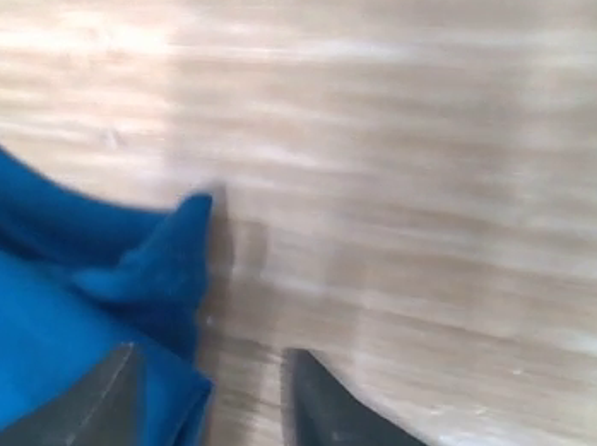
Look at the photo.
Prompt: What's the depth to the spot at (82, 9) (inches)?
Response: 8.2 in

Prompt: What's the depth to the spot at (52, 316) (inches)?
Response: 7.1 in

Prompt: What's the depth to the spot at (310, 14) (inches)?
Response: 7.1 in

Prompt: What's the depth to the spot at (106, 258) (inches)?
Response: 8.0 in

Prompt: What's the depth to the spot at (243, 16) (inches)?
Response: 7.4 in

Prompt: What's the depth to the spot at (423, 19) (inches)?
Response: 6.7 in

